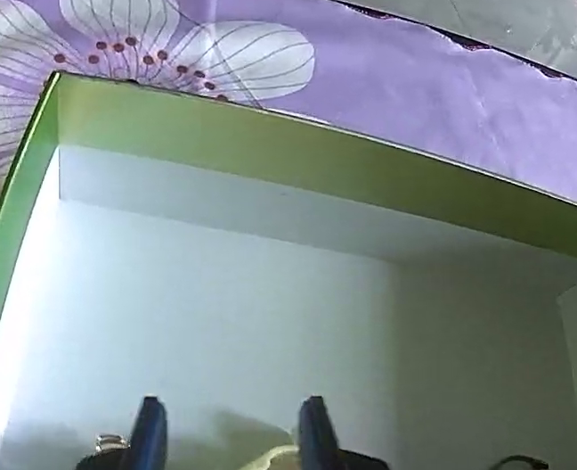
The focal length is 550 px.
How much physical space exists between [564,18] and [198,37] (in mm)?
2041

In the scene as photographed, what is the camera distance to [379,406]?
0.217m

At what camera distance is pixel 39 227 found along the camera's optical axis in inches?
7.38

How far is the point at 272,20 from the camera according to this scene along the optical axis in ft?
1.117

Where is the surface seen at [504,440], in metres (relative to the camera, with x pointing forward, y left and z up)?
(0.227, -0.102, -0.092)

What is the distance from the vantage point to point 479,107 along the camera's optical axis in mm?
371

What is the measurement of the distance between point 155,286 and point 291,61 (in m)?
0.177

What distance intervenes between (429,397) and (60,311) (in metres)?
0.158

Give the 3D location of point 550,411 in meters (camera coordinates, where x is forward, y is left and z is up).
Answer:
(0.245, -0.135, -0.086)

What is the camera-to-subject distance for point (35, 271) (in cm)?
19.2

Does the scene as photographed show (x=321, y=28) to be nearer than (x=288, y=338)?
No

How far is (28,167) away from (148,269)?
2.99 inches

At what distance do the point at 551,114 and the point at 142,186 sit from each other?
0.351 meters

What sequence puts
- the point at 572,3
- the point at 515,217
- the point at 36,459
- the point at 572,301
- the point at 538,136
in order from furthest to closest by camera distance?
the point at 572,3
the point at 538,136
the point at 572,301
the point at 515,217
the point at 36,459

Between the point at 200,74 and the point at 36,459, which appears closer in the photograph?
the point at 36,459

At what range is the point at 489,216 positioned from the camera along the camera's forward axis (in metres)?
0.227

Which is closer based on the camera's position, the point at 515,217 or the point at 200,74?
the point at 515,217

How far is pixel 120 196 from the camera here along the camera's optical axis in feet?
0.715

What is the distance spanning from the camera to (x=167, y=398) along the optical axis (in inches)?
7.51

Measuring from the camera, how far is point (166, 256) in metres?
0.221

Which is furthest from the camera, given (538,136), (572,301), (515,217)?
(538,136)

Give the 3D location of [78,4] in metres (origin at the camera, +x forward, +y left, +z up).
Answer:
(0.296, 0.124, 0.143)

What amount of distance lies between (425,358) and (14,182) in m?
0.183
